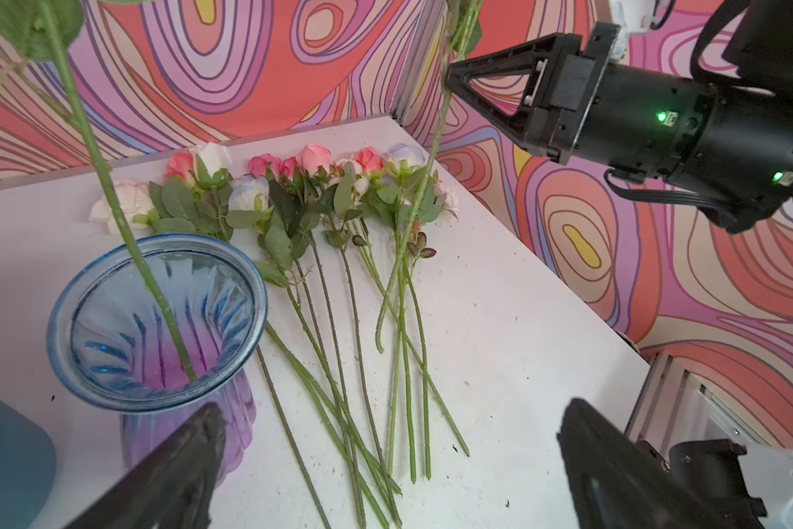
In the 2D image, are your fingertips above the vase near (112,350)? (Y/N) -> N
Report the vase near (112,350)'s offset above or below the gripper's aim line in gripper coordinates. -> down 58mm
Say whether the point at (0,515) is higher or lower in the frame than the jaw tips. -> lower
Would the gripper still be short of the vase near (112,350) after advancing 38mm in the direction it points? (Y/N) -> Y
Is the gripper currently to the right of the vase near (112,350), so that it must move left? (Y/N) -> Y
